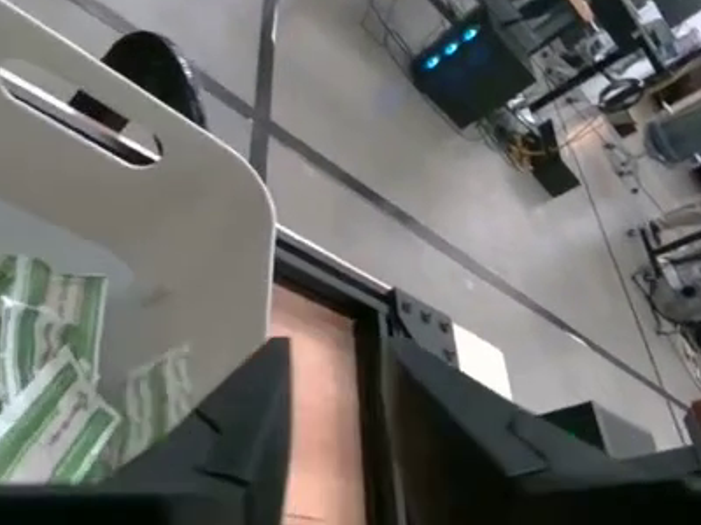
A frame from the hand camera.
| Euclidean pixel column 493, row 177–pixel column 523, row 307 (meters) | 0.9 |
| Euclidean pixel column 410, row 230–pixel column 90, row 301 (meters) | 2.1 |
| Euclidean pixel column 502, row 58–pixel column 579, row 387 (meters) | 1.7 |
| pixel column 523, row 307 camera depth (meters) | 2.8 |
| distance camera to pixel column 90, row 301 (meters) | 0.2 |
